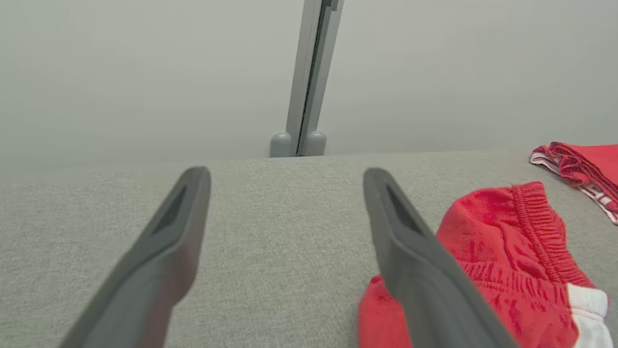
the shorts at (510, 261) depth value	0.22 m
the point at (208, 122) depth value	0.69 m
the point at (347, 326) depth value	0.27 m
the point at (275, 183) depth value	0.40 m
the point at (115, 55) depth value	0.58 m
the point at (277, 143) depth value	0.75 m
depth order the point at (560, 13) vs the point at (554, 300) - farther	the point at (560, 13)
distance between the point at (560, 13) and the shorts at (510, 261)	0.75 m
